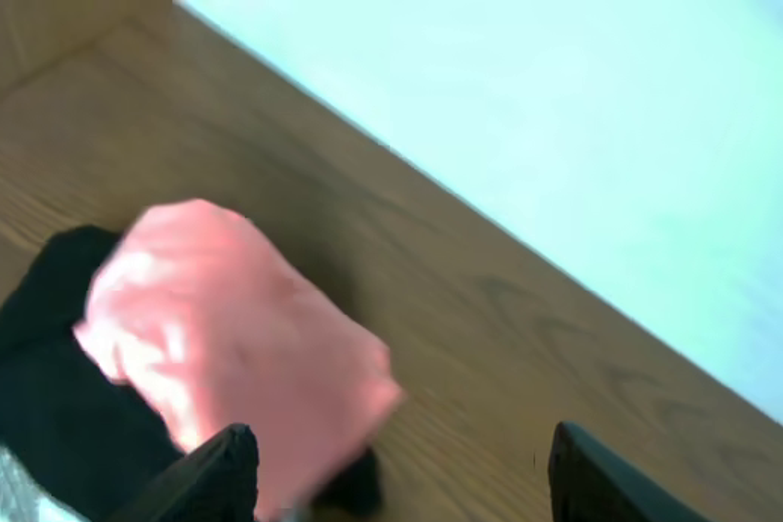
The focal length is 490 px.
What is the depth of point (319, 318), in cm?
33.1
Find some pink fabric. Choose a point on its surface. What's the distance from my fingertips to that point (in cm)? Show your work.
Where the fingertips would meet: pixel (388, 446), depth: about 9.5 cm
Pink fabric: pixel (210, 327), depth: about 28.2 cm
Ahead = object depth - fingertip depth = 28.2 - 9.5 = 18.7 cm
Right of the fingertips: about -10.4 cm
Down from the fingertips: about -0.2 cm
Total distance = sqrt(ahead^2 + right^2 + down^2) = sqrt(18.7^2 + (-10.4)^2 + (-0.2)^2) = 21.4 cm
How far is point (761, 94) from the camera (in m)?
0.44
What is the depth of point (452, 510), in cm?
46.7
